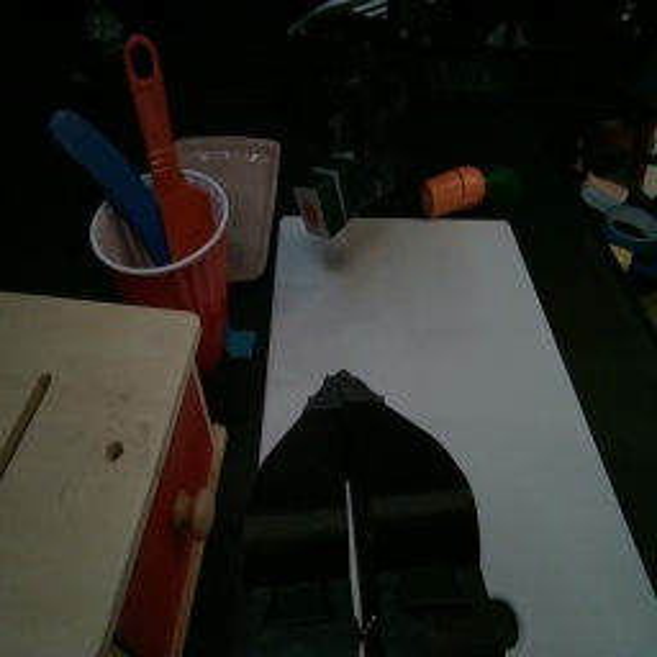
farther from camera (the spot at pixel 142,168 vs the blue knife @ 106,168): spot at pixel 142,168
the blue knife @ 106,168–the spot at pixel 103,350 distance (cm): 11.4
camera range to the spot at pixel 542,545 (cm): 26.8
